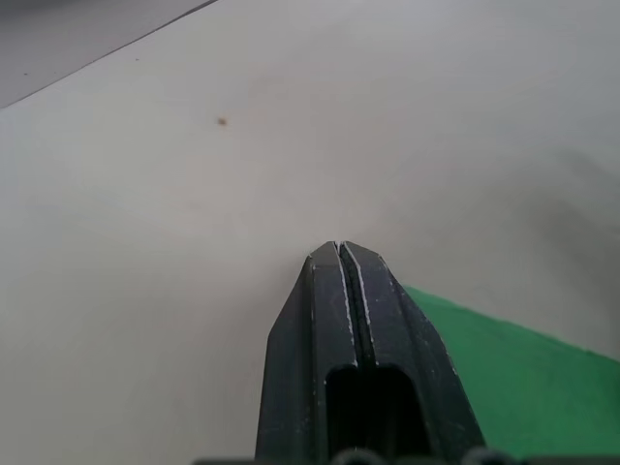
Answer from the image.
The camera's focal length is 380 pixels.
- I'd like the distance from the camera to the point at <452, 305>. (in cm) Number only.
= 9.9
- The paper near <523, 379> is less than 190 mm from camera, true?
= Yep.
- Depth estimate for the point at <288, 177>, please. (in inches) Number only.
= 4.9
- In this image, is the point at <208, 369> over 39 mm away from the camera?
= Yep.
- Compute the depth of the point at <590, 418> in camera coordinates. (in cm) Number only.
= 8.4
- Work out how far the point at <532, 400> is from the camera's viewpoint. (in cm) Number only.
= 8.6
